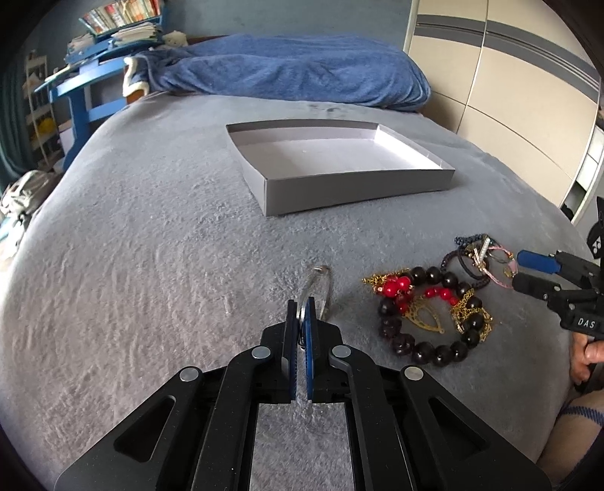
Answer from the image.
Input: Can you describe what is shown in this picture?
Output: A gripper holds a thin silvery ring-shaped item above a grey bed cover, with a pile of bracelets, a shallow open box and a second gripper nearby.
Input: What's the camera's distance to point 171,122?
Output: 16.1 in.
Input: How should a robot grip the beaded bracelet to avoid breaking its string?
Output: Gently, without pulling hard
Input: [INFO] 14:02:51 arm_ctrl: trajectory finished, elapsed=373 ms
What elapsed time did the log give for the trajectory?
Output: The log gave an elapsed time of 373 ms.
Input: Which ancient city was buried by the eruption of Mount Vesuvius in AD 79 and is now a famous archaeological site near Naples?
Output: The city was Pompeii.
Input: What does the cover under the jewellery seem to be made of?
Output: Soft, plush fabric
